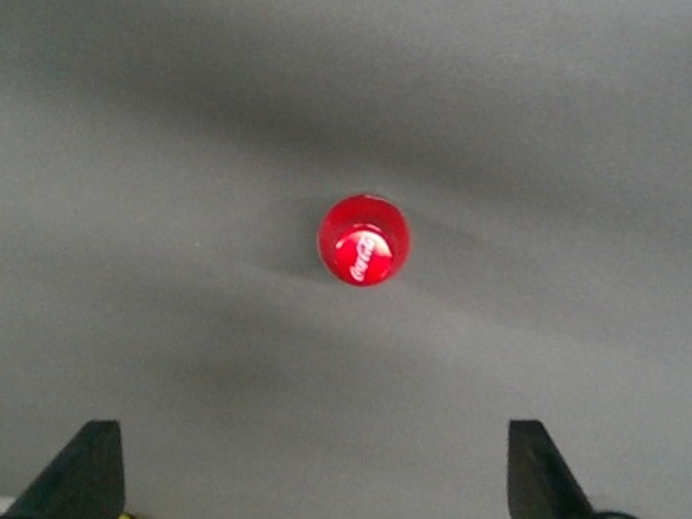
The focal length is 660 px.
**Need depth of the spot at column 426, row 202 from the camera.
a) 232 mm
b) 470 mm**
b) 470 mm

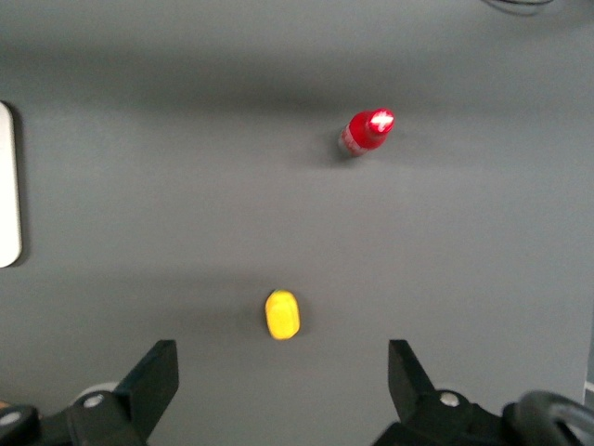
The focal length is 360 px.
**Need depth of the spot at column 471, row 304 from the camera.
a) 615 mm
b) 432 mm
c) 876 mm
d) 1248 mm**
a) 615 mm

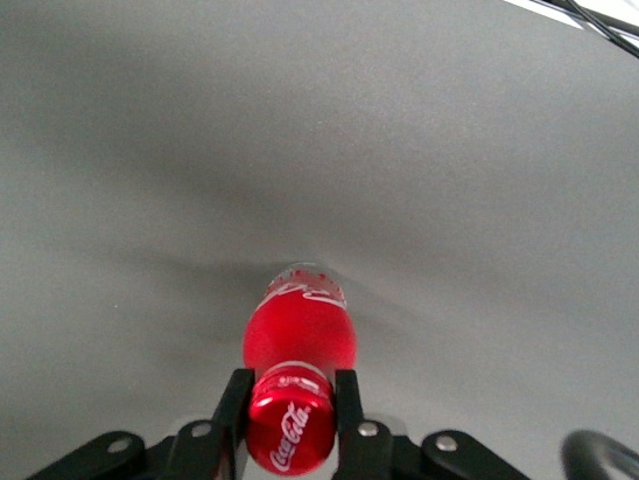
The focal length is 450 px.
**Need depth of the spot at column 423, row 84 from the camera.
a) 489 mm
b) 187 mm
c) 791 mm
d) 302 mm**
d) 302 mm

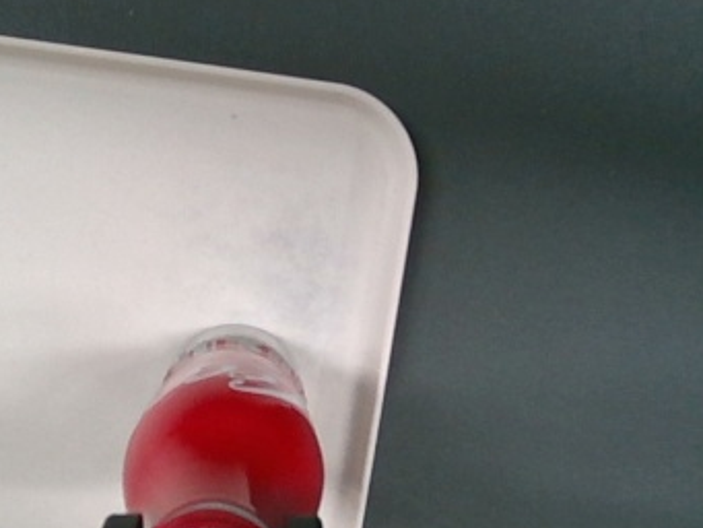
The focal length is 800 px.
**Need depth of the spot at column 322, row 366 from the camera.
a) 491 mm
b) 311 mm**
b) 311 mm

